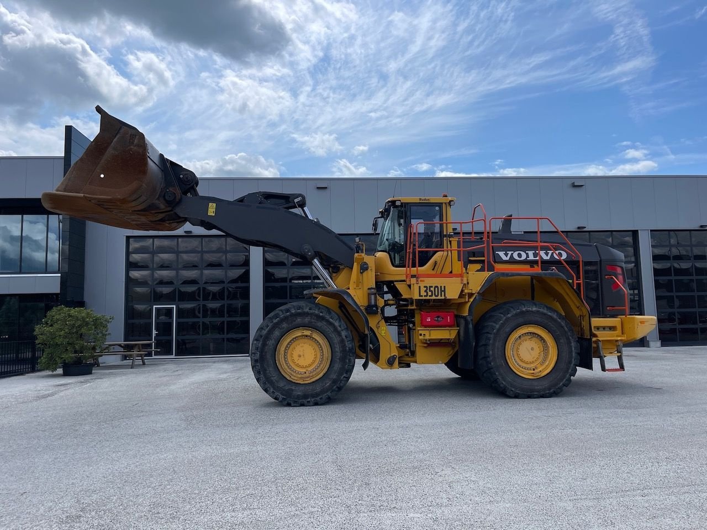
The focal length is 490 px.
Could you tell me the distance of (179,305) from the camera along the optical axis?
16.9 m

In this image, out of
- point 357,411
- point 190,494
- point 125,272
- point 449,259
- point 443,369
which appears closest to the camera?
point 190,494

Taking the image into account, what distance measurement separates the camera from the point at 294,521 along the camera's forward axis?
3307mm

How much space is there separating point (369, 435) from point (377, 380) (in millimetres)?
4477

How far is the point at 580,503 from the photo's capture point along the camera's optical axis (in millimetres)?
3521

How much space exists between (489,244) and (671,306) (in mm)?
13284

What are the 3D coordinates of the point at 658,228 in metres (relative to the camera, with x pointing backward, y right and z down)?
(-17.59, 10.88, -1.31)

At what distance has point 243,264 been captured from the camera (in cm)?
1706

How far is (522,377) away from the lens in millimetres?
7340

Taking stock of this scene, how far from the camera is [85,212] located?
22.8 feet

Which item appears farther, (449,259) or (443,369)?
(443,369)

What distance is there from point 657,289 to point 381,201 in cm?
1029

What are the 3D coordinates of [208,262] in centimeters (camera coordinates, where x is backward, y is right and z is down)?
(-1708, -503, -9)

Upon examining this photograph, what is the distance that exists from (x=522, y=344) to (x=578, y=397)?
117 cm

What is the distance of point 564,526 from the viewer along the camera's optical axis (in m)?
3.18

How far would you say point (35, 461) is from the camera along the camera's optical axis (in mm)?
4836

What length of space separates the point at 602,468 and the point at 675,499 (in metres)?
0.68

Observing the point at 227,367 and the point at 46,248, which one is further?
the point at 46,248

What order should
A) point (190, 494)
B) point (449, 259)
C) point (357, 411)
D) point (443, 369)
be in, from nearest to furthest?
point (190, 494), point (357, 411), point (449, 259), point (443, 369)

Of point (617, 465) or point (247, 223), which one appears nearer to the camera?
point (617, 465)

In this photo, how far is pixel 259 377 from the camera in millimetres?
7090

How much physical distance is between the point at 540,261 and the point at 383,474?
490 centimetres

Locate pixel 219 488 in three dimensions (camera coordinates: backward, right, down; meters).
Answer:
(-3.92, -1.07, 1.78)
